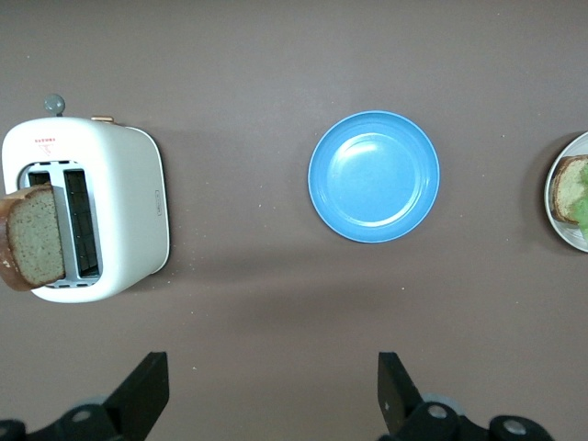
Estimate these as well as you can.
Question: Check: the blue plate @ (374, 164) lies to the left of the end effector?
Answer: No.

Question: To grab the toaster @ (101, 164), do I steer left or right?
Answer: Left.

Question: Is the gripper to the left of the bread slice @ (31, 254) in the image?
Answer: No.

Question: How far does the hand have to reach forward to get level with the blue plate?
Answer: About 40.0 centimeters.

Question: How far should I advance the hand so its fingertips are level with the toaster?
Answer: About 25.5 centimeters.

Question: What distance is the bread slice @ (31, 254) from the camera at?
Answer: About 37.4 centimeters.

Question: In the hand cam, gripper up or down to aim squarely at the blue plate?
Answer: Up.

